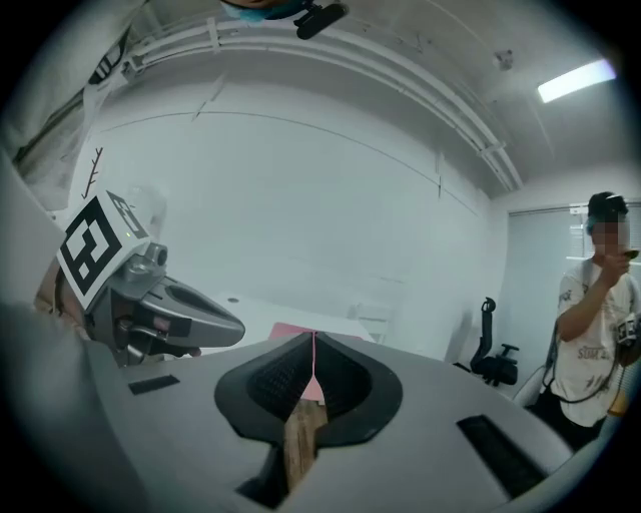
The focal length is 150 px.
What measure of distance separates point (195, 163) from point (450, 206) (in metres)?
2.40

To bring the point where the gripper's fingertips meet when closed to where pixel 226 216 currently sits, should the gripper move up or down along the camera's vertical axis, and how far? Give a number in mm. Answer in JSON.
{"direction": "up", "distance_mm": 334}

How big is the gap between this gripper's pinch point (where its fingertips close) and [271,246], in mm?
968

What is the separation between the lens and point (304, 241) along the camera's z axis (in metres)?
1.05

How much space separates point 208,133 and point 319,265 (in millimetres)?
1380

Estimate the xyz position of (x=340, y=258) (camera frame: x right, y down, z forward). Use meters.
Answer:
(0.150, 0.007, 1.100)

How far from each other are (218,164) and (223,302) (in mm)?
968

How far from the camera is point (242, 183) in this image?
0.94 m

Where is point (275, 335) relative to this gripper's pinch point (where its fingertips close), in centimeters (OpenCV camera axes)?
(-17.3, 26.9, 46.4)

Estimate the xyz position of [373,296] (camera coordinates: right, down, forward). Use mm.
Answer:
(431, 314, 1161)

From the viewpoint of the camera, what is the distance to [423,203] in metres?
1.21

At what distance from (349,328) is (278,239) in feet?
2.37

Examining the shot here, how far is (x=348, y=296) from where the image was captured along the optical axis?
3.679 feet

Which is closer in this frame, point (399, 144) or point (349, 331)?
point (349, 331)

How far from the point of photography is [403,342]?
4.132ft

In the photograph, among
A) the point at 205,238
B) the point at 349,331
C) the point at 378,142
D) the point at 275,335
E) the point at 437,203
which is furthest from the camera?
the point at 437,203

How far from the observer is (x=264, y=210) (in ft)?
3.25

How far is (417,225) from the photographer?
1211 millimetres

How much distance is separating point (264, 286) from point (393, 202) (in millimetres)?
1201

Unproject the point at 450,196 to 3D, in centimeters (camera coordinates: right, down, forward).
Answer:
(142.7, -65.9, 128.6)

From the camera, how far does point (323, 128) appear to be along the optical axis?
3.298 ft

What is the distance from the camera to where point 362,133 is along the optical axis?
42.12 inches

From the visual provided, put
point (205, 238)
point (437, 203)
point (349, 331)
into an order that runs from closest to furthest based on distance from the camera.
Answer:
point (349, 331)
point (205, 238)
point (437, 203)

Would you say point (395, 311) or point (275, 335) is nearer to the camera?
point (275, 335)

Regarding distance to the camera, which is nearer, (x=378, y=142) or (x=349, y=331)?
(x=349, y=331)

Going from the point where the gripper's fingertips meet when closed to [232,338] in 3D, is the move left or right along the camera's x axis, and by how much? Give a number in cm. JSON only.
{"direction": "left", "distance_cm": 8.4}

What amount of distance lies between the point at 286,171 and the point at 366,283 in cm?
102.4
